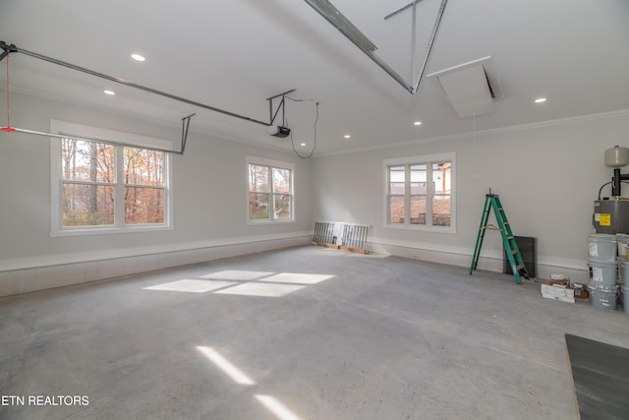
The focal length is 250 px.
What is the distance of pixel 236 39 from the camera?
2.45 meters

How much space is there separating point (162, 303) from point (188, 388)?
6.22ft

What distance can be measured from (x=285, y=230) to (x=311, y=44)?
5.85m

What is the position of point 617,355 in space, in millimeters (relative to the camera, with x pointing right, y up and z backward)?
(2740, -1315, -2291)

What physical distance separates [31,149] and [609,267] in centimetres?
836

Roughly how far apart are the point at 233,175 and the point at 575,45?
6.09 meters

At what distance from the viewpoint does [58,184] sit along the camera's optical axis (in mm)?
4039

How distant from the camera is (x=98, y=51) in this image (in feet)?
8.84

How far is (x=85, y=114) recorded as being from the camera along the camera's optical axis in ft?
14.0

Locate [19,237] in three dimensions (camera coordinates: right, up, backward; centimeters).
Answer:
(-434, -40, -373)

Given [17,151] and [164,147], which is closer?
[17,151]

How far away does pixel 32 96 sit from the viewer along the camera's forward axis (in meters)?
3.82

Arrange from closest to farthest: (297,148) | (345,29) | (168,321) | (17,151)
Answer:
(345,29) < (168,321) < (17,151) < (297,148)

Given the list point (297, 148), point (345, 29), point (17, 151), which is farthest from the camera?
point (297, 148)

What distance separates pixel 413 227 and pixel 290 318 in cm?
443

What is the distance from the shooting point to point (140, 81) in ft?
11.0

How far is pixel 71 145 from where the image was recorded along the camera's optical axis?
13.9 feet

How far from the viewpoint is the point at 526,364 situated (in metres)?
2.18

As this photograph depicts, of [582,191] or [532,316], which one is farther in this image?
[582,191]

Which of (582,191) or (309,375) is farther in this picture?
(582,191)

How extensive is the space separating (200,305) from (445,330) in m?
3.01

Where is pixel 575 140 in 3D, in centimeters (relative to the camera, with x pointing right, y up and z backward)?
(462, 124, -449)

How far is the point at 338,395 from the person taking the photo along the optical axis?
5.96ft
